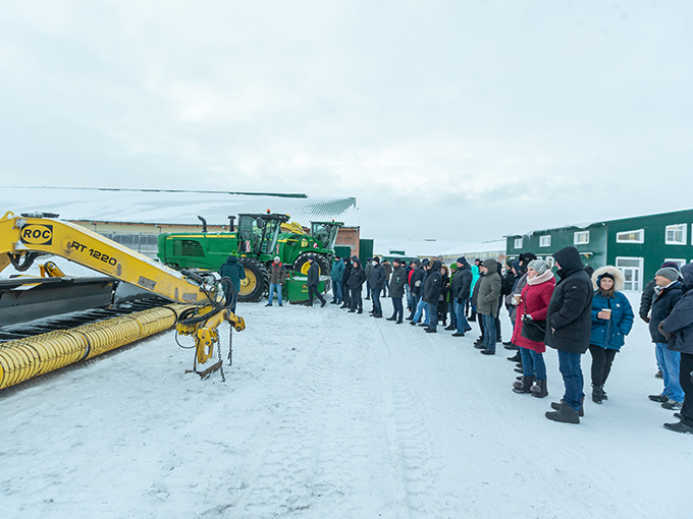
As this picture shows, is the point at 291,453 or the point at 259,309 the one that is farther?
the point at 259,309

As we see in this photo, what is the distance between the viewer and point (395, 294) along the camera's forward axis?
30.7 feet

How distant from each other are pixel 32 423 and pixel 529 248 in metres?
29.3

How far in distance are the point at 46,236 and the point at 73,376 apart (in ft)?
5.49

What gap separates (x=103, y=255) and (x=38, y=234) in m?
0.79

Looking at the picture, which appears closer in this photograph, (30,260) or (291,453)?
(291,453)

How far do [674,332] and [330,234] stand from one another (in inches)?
489

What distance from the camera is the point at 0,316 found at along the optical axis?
4.59 m

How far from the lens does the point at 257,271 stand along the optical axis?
1126 centimetres

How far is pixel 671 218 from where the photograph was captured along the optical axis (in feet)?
69.1

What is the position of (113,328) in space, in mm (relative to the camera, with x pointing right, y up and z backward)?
(-3239, -956, -5123)

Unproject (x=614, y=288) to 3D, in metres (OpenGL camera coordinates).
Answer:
(2.98, -0.32, -4.24)

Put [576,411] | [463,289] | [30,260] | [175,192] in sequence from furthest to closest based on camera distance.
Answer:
[175,192] → [463,289] → [30,260] → [576,411]

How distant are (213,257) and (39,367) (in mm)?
8471

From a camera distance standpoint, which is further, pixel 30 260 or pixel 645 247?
pixel 645 247

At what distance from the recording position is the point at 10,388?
3.84 metres

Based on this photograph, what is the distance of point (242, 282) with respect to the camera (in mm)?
11247

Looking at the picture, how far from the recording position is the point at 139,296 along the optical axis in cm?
731

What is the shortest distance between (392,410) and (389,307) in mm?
8381

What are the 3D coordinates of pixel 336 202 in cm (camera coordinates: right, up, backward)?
(-93, 531, -3446)

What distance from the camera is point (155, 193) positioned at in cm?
3648

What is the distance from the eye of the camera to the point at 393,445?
122 inches

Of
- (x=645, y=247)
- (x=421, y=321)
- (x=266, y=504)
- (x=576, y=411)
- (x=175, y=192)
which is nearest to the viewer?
(x=266, y=504)
